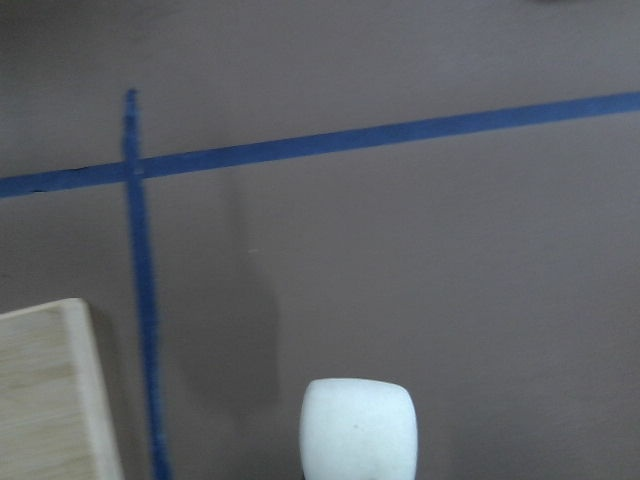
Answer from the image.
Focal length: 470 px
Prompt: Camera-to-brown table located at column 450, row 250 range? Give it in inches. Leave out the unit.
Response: 9.3

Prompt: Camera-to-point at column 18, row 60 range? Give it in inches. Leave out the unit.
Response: 8.9

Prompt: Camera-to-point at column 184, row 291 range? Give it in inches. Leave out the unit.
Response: 8.9

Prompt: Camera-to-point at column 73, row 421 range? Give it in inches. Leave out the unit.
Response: 8.3

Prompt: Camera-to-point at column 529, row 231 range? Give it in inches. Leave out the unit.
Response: 9.4

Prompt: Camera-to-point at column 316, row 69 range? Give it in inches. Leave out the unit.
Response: 9.4

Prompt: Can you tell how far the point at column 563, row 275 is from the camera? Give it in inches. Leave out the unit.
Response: 9.3

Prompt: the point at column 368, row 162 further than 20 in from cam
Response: no

